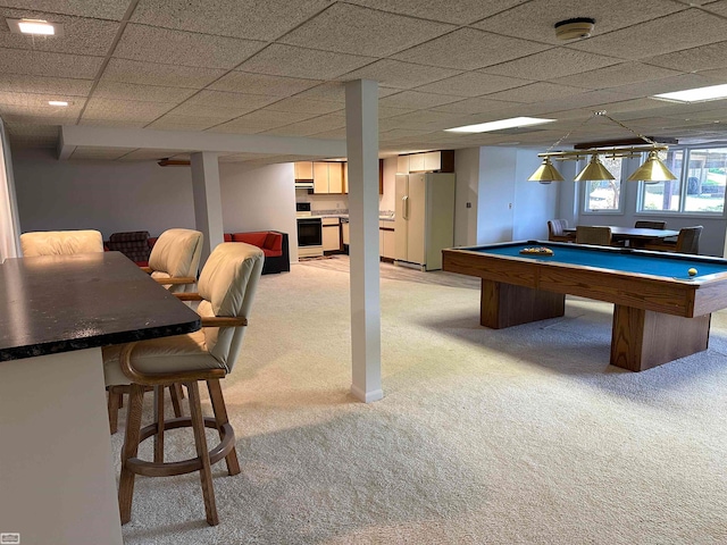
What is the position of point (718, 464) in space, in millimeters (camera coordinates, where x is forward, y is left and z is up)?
(2520, -1829, -992)

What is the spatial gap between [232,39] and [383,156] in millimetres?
7383

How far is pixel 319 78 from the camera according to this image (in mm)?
2887

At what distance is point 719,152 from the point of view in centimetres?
853

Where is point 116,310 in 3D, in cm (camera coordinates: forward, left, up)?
(165, 83, -13)

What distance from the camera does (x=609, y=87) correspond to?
3303 mm

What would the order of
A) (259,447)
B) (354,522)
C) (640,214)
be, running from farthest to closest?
(640,214), (259,447), (354,522)

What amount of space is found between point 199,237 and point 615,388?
10.0 ft

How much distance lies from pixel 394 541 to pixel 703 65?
296 centimetres

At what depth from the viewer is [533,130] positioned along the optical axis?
5.62 meters

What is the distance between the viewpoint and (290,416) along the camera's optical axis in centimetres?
312

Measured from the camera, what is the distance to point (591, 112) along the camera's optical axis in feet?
14.5

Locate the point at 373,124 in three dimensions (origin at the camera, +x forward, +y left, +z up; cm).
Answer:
(306, -6, 93)

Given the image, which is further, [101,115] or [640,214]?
[640,214]

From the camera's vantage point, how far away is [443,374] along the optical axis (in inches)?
149

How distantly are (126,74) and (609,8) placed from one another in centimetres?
241

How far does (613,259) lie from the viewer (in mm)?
4633

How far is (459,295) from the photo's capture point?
6.50 metres

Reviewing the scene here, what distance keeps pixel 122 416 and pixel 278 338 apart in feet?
5.79

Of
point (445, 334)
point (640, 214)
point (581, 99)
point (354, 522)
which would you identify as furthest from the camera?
point (640, 214)

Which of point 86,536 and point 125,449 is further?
point 125,449

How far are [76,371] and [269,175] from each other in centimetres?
800

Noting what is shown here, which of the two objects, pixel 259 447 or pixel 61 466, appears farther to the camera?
pixel 259 447
